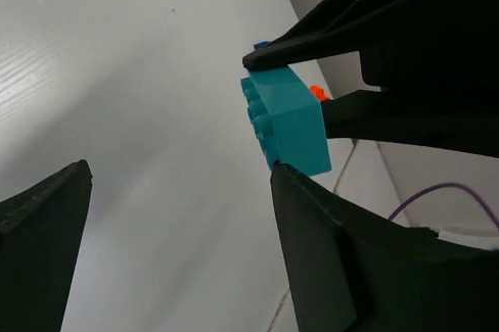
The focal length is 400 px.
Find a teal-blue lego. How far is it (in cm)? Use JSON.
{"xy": [285, 113], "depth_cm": 15.1}
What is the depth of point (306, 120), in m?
0.153
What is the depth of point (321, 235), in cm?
9.1
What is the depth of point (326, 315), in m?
0.088
